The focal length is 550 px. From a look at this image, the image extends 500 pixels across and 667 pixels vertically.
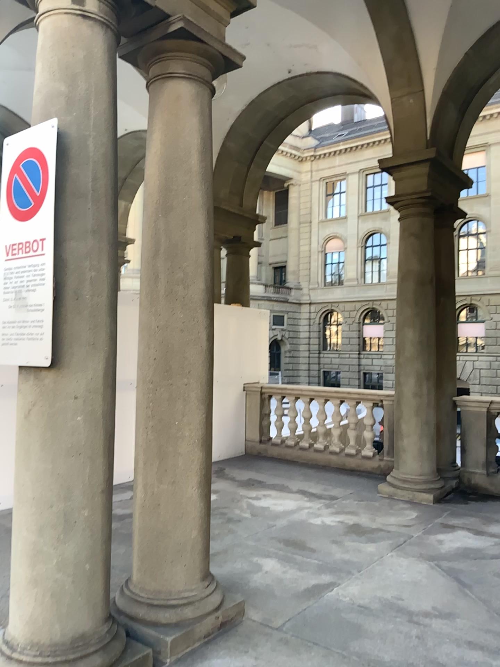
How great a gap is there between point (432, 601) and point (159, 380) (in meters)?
2.03

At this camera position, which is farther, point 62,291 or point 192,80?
point 192,80

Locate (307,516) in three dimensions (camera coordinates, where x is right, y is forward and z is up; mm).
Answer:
(497, 4715, -1616)

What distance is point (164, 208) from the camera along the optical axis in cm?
292

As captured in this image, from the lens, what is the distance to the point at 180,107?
292 centimetres

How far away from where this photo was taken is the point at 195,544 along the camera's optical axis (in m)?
2.88

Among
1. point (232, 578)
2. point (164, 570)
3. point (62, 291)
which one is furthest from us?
point (232, 578)

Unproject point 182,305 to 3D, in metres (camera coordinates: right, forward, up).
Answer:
(-0.34, 2.85, 0.11)

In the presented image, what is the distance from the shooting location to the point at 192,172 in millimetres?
2885

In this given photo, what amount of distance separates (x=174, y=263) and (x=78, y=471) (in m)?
1.14

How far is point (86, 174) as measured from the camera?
2369mm

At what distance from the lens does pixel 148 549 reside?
2.84 metres

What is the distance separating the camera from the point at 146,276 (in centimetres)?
298

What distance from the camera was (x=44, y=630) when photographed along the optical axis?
7.45 feet

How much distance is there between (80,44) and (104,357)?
4.46 feet

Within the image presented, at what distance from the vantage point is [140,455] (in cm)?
290

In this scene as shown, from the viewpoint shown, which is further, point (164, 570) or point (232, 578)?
point (232, 578)

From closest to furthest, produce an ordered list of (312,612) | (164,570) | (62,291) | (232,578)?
(62,291) → (164,570) → (312,612) → (232,578)

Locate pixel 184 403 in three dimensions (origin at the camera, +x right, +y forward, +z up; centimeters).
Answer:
(-33, 283, -40)

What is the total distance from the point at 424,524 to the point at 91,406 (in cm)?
336

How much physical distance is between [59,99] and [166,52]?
78cm

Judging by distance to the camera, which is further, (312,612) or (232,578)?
(232,578)

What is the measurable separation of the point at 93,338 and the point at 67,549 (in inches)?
34.6
